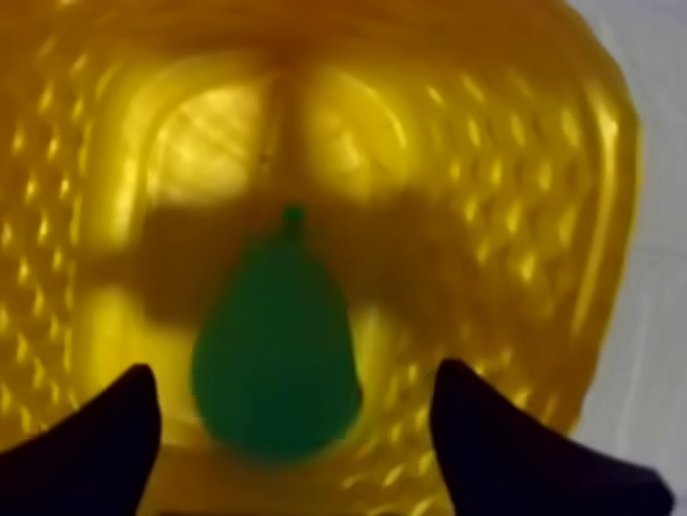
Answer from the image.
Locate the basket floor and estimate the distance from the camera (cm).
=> x=19, y=249, 13.5 cm
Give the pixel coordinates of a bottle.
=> can't see any bottle
